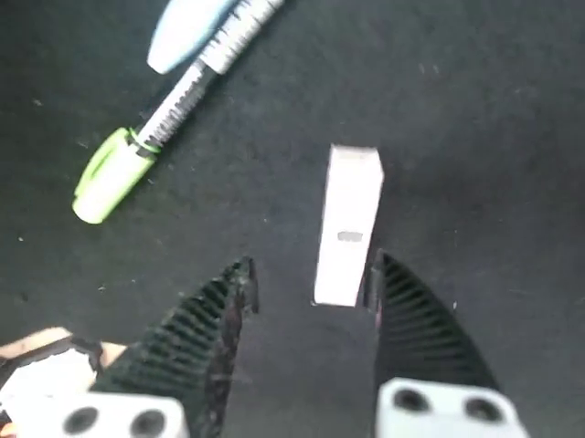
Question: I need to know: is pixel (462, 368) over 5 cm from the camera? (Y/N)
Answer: Y

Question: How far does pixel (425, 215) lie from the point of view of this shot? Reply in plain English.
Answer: Roughly 15.5 cm from the viewpoint.

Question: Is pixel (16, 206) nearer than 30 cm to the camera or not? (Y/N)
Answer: Y

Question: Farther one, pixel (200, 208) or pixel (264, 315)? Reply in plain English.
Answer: Pixel (264, 315) sits farther back.

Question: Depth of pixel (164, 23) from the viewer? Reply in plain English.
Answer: Its depth is about 12.5 cm.

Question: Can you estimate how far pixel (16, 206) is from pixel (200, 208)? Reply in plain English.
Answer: Around 7.9 cm.

